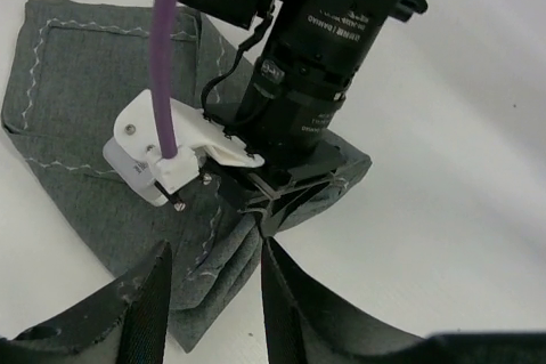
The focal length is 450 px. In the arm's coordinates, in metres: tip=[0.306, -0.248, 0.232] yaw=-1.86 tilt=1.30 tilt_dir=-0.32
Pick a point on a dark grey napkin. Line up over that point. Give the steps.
Dark grey napkin: pixel (80, 62)
Spot straight below the gripper: (183, 328)
Error right in the picture ≈ -0.105 m
Error up in the picture ≈ 0.242 m
Picture right, in the arm's axes = (cos(yaw), sin(yaw)) = (cos(-1.86), sin(-1.86)) = (-0.285, -0.958)
Picture up, in the arm's axes = (-sin(yaw), cos(yaw)) = (0.958, -0.285)
Move = error right × picture right + error up × picture up = -0.105 × (-0.285, -0.958) + 0.242 × (0.958, -0.285) = (0.262, 0.032) m
New position = tip + move = (0.306, -0.248) + (0.262, 0.032) = (0.568, -0.216) m
Length of the move = √(0.262² + 0.032²) = 0.264 m
Lined up before the move (within 0.02 m)? 0.264 ≥ 0.02, so no
